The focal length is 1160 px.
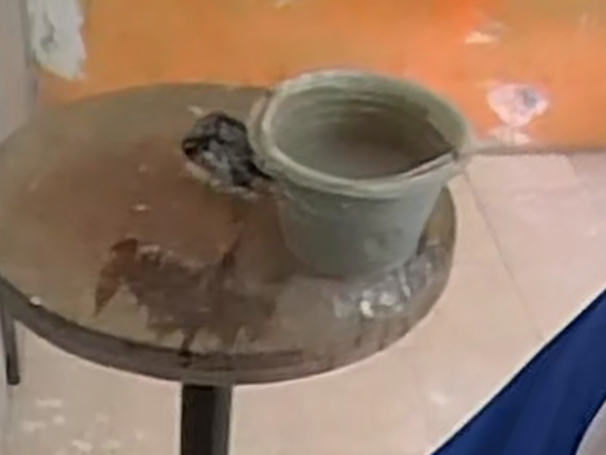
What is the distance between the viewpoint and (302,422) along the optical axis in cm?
219.7

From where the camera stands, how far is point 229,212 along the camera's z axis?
1486 mm

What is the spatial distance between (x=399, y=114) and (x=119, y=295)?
425 mm

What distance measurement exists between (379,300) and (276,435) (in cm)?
92.2

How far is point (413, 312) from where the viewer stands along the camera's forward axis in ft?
4.39

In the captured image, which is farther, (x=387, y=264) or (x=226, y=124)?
(x=226, y=124)

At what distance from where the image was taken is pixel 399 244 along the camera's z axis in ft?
4.40

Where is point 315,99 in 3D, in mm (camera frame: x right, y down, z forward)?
(16, -153, 1405)

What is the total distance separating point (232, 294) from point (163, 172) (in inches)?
11.78

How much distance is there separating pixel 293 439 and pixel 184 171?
0.80 meters

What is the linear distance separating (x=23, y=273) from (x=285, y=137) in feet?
1.13

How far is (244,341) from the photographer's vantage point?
49.01 inches

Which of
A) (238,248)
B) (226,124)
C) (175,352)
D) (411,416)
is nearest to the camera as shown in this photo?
(175,352)

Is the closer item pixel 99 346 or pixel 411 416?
pixel 99 346

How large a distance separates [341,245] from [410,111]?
249 millimetres

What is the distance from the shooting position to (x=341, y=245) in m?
1.30

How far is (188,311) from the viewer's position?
4.209ft

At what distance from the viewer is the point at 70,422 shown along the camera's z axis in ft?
7.31

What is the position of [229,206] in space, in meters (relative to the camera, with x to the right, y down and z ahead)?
(-0.095, -0.027, 1.498)

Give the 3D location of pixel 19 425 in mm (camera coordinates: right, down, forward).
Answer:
(-545, 380, 2203)

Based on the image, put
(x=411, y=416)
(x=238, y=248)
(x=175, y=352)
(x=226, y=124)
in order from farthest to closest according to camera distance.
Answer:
(x=411, y=416), (x=226, y=124), (x=238, y=248), (x=175, y=352)

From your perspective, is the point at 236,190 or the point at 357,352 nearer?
the point at 357,352

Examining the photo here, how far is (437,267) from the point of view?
140.5 centimetres
